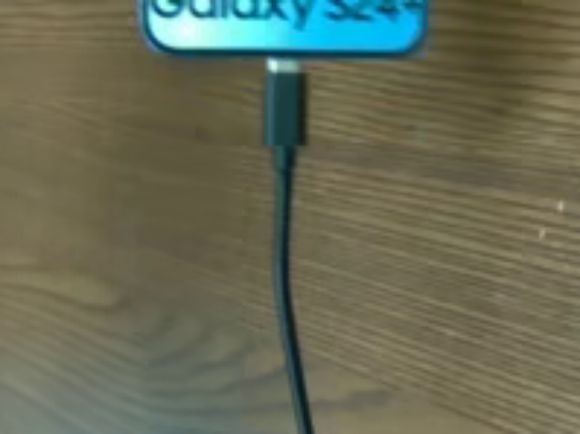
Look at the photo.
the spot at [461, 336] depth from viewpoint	33.3 centimeters
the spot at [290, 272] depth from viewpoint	39.9 centimeters
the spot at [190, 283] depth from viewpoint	45.1 centimeters
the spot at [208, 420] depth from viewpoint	43.3 centimeters
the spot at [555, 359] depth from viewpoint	30.4 centimeters
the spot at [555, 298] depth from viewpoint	30.6 centimeters
